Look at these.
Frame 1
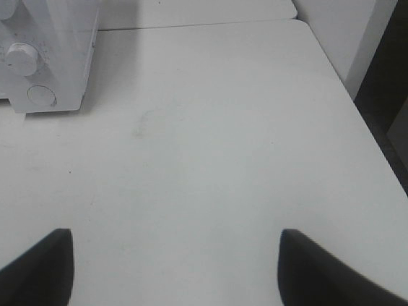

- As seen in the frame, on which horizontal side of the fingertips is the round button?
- left
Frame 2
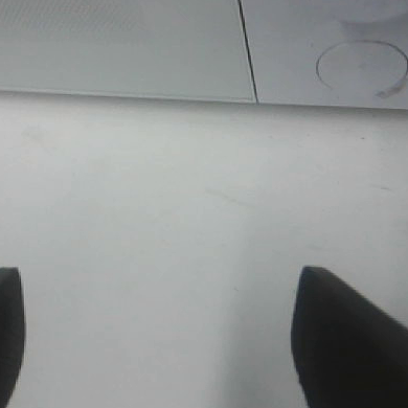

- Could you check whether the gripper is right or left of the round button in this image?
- left
